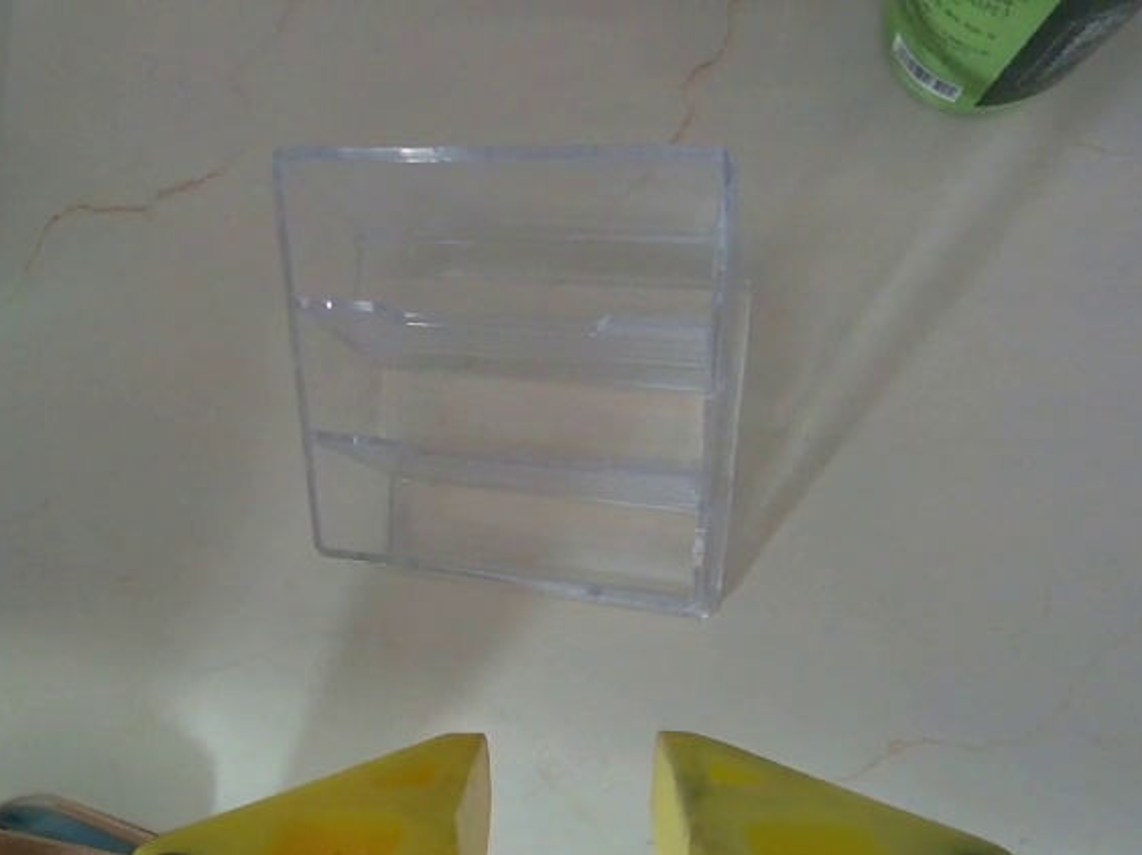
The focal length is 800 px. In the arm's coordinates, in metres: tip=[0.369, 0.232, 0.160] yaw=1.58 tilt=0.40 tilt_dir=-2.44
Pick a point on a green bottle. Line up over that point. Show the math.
Green bottle: pixel (992, 37)
Where the gripper would land: (701, 529)
Offset right in the image ≈ 0.056 m
Offset up in the image ≈ 0.106 m
Image right, in the arm's axes = (cos(yaw), sin(yaw)) = (cos(1.58), sin(1.58)) = (-0.009, 1.000)
Image up, in the arm's axes = (-sin(yaw), cos(yaw)) = (-1.000, -0.009)
Move = offset right · image right + offset up · image up = 0.056 · (-0.009, 1.000) + 0.106 · (-1.000, -0.009) = (-0.107, 0.055) m
Goal = tip + move = (0.369, 0.232) + (-0.107, 0.055) = (0.262, 0.287) m
Length of the move = √((-0.107)² + 0.055²) = 0.120 m
Lined up before the move (within 0.02 m)? 0.120 ≥ 0.02, so no
